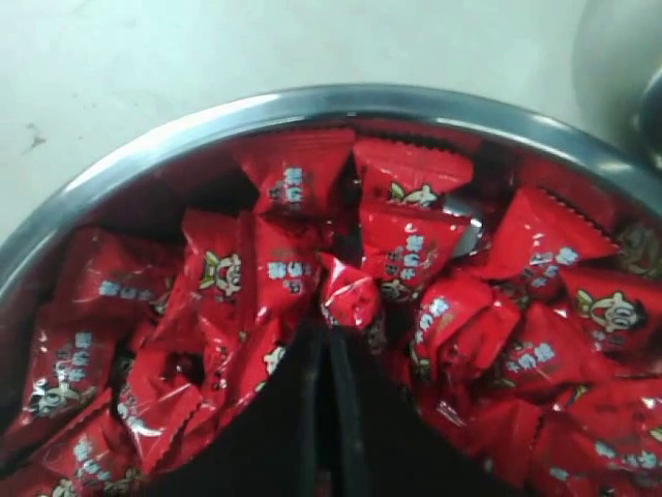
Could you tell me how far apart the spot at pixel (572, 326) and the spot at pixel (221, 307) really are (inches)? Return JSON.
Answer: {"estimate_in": 3.8}
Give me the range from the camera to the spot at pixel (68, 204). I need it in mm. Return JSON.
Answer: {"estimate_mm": 125}
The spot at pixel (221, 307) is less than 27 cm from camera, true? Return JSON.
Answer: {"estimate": true}
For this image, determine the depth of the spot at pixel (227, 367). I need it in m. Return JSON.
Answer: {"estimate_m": 0.141}
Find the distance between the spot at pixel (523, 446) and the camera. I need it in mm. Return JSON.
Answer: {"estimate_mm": 141}
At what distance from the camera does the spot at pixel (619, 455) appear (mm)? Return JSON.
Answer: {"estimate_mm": 119}
